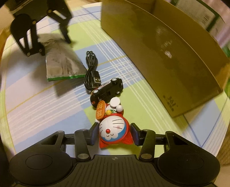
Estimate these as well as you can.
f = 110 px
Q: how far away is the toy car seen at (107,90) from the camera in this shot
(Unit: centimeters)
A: 17.8 centimeters
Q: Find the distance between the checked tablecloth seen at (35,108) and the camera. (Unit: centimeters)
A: 16.5 centimeters
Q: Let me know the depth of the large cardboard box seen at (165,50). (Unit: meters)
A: 0.141 meters
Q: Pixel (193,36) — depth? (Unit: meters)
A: 0.217 meters
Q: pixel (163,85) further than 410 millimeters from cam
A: No
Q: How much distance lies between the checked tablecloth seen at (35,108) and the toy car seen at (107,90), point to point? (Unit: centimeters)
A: 14.3 centimeters
